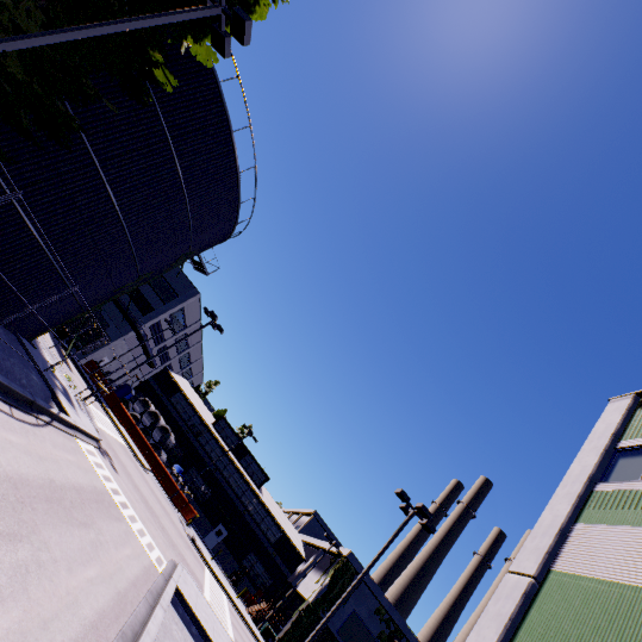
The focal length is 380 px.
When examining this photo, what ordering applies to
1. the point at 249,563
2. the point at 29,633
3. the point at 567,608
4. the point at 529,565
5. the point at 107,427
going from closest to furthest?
the point at 29,633, the point at 567,608, the point at 529,565, the point at 107,427, the point at 249,563

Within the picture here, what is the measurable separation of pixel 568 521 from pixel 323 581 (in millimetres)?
35258

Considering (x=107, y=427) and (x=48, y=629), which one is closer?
(x=48, y=629)

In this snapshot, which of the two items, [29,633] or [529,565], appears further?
[529,565]

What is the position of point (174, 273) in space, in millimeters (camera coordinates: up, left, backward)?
(6219, 18705, -47818)

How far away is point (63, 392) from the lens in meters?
18.9

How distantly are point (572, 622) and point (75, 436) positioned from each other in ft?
58.1

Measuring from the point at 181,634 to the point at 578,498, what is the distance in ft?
44.7

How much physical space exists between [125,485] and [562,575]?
1987cm

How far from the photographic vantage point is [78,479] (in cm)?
1266

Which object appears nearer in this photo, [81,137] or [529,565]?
[529,565]

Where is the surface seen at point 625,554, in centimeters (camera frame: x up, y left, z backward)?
(-510, -669, -877)

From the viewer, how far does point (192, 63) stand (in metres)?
15.3

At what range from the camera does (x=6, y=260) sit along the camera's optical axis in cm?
1401

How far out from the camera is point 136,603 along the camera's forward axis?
10.4 metres

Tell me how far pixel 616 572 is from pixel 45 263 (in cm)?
2024

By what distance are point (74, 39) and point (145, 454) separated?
3836 cm

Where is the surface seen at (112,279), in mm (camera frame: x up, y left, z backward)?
(2129, 10360, -18600)

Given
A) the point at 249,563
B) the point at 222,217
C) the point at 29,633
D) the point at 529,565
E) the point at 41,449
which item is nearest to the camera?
the point at 29,633

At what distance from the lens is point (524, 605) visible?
9.53 meters

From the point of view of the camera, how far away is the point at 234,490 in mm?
48212

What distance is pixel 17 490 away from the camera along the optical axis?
790cm

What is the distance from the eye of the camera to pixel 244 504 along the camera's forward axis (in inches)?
1887
